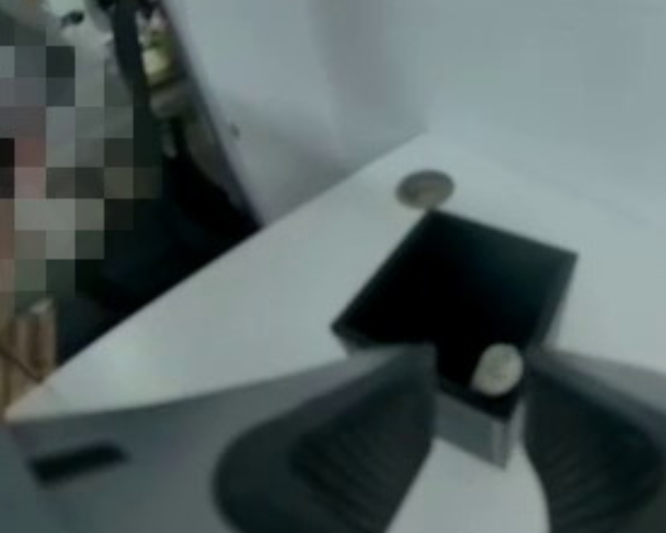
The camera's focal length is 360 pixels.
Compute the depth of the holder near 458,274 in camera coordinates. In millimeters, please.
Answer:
It's roughly 211 mm from the lens.
